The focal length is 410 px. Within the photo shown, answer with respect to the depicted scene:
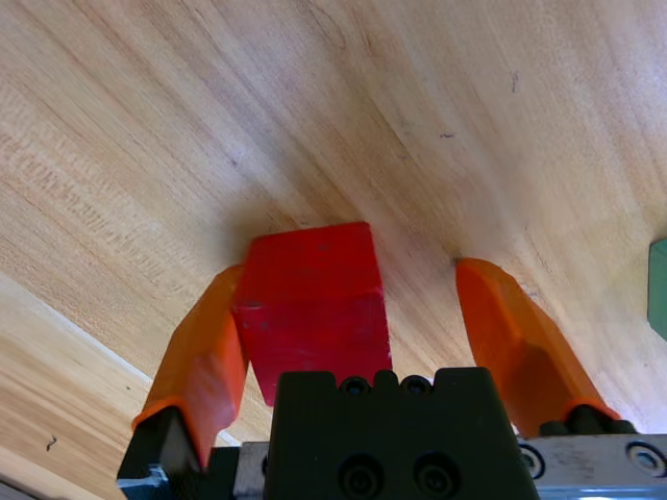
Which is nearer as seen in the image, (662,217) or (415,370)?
(662,217)

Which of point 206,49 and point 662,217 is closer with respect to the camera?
point 206,49

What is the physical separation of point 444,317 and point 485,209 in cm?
4.6

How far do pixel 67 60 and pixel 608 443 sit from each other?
157mm

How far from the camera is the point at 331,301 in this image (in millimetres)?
111

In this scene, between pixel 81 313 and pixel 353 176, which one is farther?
pixel 81 313

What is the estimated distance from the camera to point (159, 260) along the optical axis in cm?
14.6

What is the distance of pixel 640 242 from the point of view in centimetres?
14.5

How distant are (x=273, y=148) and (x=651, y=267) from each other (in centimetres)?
14.2

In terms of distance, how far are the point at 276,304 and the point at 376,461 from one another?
5.6cm

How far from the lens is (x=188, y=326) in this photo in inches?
4.32

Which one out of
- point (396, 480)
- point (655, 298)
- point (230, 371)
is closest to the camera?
point (396, 480)

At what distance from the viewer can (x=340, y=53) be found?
0.113m

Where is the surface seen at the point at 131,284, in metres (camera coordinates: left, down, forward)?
(0.074, 0.012, 0.150)

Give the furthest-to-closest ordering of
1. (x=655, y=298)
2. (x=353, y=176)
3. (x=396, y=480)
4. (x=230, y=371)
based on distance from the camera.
(x=655, y=298) → (x=353, y=176) → (x=230, y=371) → (x=396, y=480)

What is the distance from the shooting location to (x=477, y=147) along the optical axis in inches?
5.00

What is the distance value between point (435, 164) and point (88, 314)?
13.9 cm

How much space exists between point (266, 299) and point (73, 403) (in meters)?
0.131

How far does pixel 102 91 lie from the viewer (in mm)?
117

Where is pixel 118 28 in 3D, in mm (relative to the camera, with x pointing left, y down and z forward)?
(58, -61, 109)

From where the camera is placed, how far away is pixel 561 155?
0.423 ft

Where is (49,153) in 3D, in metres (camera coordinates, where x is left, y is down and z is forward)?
(0.088, -0.031, 0.126)

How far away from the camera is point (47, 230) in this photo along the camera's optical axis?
0.139 metres
